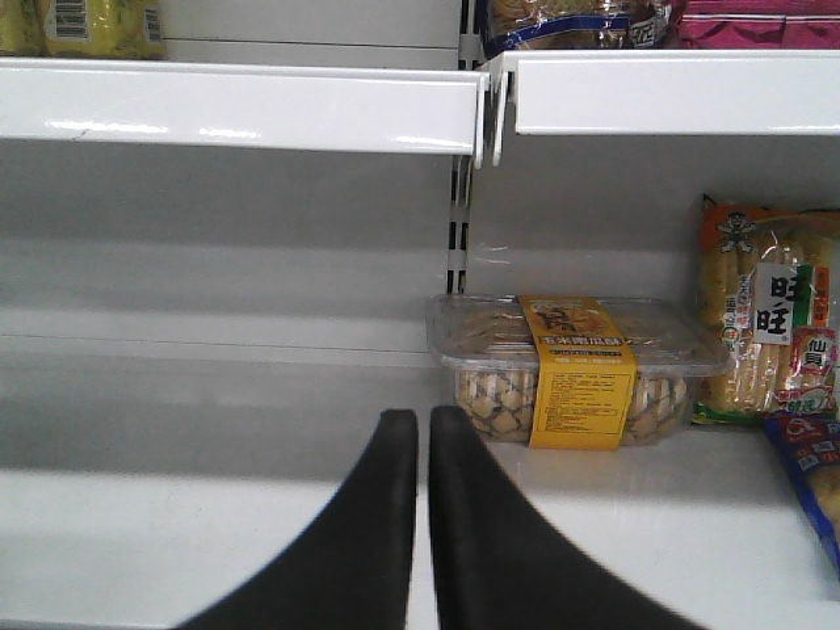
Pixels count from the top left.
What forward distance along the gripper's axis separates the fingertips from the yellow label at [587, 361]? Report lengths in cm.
34.1
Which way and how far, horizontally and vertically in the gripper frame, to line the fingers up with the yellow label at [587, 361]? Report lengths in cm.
right: 13.1 and down: 15.7
